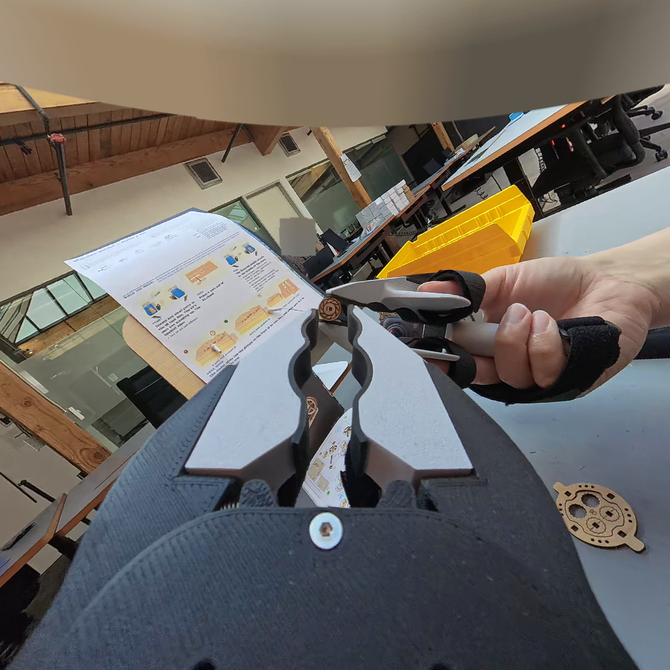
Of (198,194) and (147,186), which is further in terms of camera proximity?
(198,194)

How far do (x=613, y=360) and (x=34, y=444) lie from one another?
3.425 m

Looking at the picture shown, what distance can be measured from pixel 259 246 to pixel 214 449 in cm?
60.3

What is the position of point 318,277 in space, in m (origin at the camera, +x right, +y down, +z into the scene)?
(-0.168, -0.592, 2.914)

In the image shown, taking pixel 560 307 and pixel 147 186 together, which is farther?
pixel 147 186

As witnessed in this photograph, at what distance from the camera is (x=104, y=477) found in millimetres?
1431

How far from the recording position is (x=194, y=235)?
0.578 m

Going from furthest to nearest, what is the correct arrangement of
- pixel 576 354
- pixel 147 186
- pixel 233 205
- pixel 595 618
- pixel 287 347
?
pixel 233 205 → pixel 147 186 → pixel 576 354 → pixel 287 347 → pixel 595 618

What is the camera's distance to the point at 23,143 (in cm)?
268.9

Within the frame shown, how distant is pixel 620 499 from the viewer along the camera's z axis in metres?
0.188

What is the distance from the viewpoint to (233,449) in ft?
0.224

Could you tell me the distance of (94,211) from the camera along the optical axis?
3.463 m

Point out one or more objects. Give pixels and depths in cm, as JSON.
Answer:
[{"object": "printed instruction sheet", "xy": [203, 290], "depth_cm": 52.6}, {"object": "grey table", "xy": [543, 453], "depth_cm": 24.3}, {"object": "small wooden disc", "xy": [330, 309], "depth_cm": 15.5}, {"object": "yellow bin", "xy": [471, 243], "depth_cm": 52.5}]

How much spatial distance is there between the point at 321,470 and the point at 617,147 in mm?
2414

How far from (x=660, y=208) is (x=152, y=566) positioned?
0.668 meters

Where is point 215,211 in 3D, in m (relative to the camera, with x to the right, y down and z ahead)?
(-1.963, -2.020, 4.604)

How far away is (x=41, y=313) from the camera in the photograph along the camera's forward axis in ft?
10.599

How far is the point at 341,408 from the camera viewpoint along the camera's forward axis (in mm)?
479
